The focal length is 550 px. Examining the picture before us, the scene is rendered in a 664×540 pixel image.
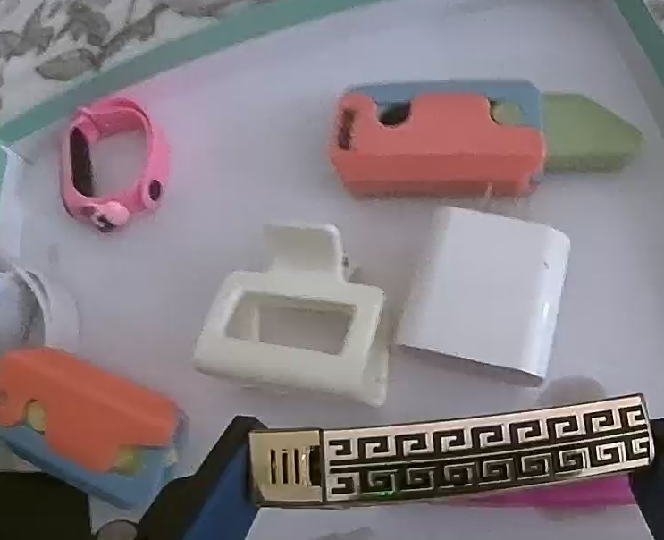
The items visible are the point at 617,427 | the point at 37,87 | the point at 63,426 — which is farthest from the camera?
the point at 37,87

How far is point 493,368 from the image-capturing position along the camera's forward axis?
0.465 ft

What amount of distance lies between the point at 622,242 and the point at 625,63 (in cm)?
7.8

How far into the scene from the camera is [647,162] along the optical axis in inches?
6.56

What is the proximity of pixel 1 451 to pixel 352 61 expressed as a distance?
0.22m

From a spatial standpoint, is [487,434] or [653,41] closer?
[487,434]

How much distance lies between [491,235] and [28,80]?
29.6cm

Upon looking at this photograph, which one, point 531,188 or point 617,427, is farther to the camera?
point 531,188

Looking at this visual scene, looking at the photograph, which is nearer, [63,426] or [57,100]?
[63,426]

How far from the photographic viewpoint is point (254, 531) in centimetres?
16.4

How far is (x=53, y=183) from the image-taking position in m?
0.24

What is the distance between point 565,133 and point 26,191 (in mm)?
249

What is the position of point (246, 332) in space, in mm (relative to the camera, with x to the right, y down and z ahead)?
(-26, 18, 162)

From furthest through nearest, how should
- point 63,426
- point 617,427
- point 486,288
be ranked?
point 63,426 > point 486,288 > point 617,427

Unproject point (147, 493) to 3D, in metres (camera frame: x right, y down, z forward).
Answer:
(-0.061, 0.069, 0.159)

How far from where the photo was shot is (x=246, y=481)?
103 millimetres

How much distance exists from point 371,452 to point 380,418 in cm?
6.7

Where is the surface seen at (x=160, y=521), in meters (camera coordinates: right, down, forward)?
(-0.030, 0.041, 0.083)

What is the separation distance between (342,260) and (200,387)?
7.1 cm

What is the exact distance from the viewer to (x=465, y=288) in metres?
0.14

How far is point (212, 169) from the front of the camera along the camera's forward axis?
215mm

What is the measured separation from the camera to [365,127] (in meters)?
0.18

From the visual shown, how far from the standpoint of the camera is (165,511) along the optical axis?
0.279 ft
